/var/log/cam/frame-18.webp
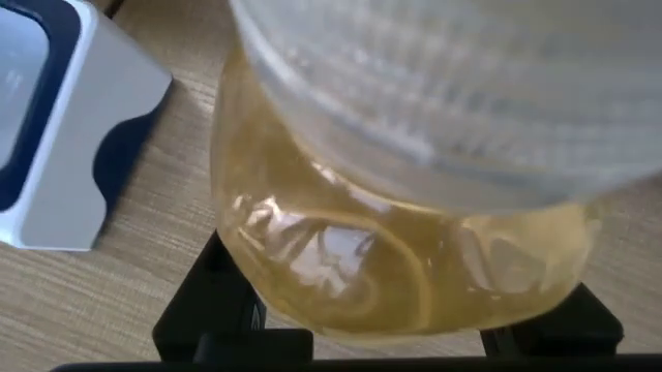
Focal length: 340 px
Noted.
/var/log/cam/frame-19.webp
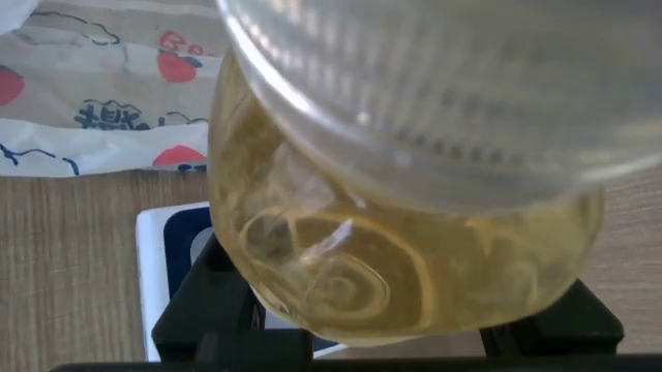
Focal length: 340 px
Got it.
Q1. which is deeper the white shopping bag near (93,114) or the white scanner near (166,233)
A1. white shopping bag

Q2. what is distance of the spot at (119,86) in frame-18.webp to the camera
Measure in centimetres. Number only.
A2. 15.3

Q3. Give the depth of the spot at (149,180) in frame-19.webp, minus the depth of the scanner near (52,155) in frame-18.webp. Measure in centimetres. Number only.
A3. 8.7

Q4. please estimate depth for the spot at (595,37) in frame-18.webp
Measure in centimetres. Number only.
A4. 19.9

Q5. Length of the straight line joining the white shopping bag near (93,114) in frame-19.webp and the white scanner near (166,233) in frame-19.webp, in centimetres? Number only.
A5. 11.1

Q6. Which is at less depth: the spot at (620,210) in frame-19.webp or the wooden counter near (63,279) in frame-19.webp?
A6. wooden counter near (63,279) in frame-19.webp

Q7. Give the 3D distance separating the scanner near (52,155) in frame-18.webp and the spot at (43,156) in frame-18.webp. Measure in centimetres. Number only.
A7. 0.3

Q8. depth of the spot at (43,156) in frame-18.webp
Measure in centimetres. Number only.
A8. 12.8

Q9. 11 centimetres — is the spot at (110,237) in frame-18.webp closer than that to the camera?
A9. no

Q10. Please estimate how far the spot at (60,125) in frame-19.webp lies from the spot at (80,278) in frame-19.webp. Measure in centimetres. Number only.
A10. 9.1

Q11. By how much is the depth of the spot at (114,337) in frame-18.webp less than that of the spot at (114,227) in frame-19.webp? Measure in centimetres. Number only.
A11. 2.7

